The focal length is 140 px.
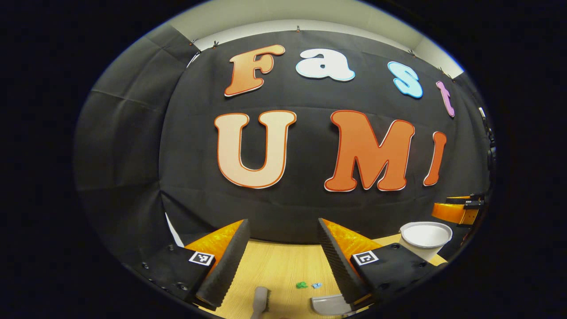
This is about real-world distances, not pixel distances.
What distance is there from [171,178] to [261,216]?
17.38 inches

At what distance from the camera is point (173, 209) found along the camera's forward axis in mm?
487

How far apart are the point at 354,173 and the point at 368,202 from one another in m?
0.144

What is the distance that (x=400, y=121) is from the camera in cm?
38.2

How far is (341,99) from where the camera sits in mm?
424

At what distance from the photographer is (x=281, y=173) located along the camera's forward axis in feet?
1.545

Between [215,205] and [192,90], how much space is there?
24.39 inches

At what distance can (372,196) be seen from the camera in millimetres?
426

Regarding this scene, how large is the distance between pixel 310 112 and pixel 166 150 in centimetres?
63.5

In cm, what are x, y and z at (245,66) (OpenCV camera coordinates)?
(-16.6, -48.0, 47.7)

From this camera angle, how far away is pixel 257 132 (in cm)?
47.3

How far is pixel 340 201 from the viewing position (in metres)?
0.455

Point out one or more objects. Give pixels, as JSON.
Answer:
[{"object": "trash", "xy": [317, 285]}, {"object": "small broom", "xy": [260, 301]}]

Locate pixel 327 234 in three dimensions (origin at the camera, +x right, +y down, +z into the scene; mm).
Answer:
(38, 71, 104)

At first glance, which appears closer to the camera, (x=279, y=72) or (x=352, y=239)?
(x=352, y=239)

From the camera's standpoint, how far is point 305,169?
46.7 centimetres

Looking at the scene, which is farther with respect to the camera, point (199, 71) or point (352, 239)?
point (199, 71)
